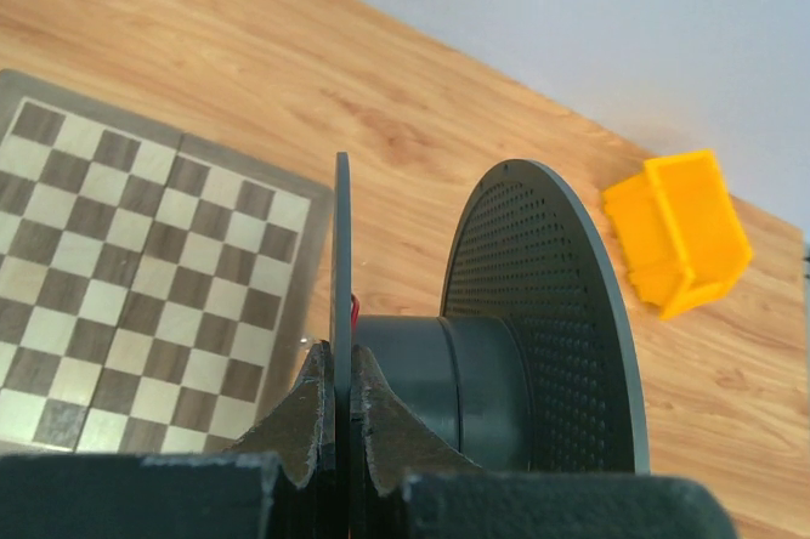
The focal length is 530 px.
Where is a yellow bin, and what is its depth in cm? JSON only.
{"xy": [708, 245], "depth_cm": 64.5}
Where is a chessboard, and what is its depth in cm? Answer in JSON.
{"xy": [90, 327], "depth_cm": 39.2}
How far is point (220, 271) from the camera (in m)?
0.436
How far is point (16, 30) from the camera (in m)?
0.442
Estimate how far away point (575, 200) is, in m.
0.142
